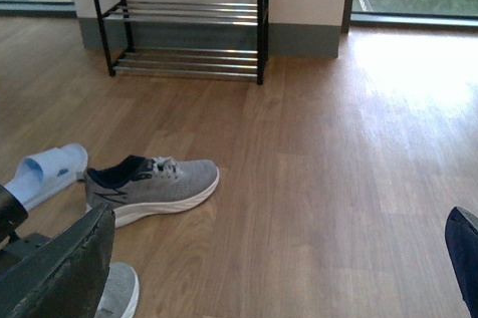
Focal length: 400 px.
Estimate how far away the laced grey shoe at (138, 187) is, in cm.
79.4
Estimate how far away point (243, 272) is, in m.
0.675
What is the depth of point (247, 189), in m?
0.844
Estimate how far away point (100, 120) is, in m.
1.074
